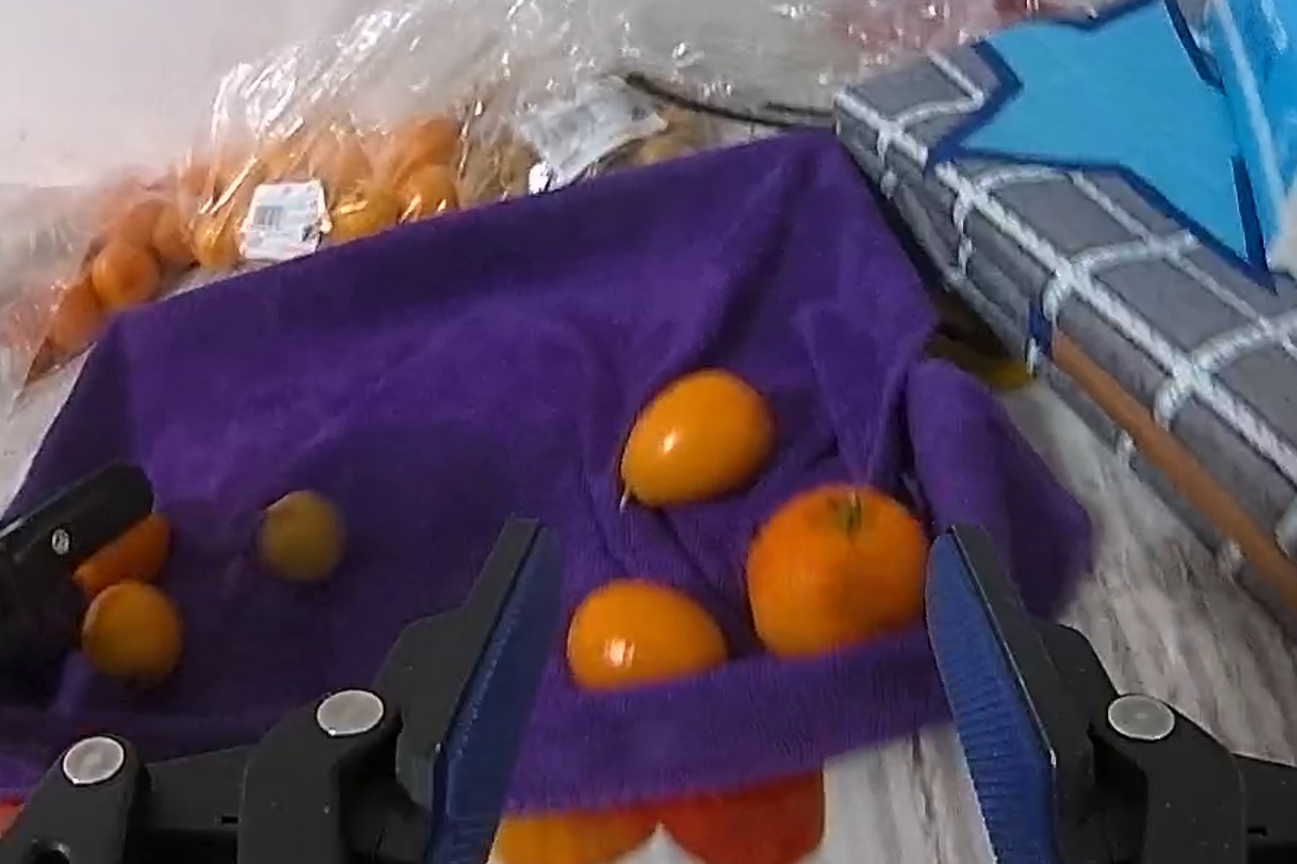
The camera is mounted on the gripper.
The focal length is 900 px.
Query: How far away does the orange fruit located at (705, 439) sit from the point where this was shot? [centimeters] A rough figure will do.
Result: ~23 cm.
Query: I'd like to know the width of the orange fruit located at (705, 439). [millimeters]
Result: ~41 mm.
